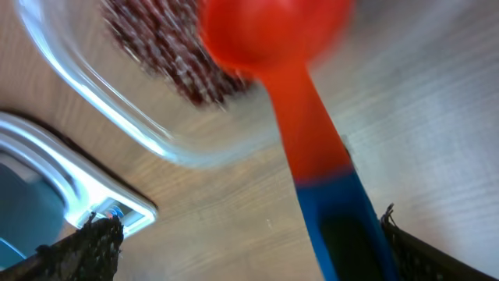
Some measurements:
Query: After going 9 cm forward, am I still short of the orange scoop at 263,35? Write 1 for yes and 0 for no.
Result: 0
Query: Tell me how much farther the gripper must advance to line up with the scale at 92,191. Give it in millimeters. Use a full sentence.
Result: The along-axis distance from the fingertips to the scale at 92,191 works out to 168 mm.
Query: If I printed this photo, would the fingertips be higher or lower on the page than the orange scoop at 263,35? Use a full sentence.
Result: In the photo, the fingertips appear lower than the orange scoop at 263,35.
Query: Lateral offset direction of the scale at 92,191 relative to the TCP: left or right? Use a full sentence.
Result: Relative to the gripper, the scale at 92,191 is on the left.
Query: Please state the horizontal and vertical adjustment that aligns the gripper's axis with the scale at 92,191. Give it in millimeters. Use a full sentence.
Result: To center the scale at 92,191 on the tool axis, the gripper moves 182 mm to the left and 106 mm down.
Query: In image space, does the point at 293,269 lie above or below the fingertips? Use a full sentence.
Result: The point at 293,269 appears below the fingertips in the picture.
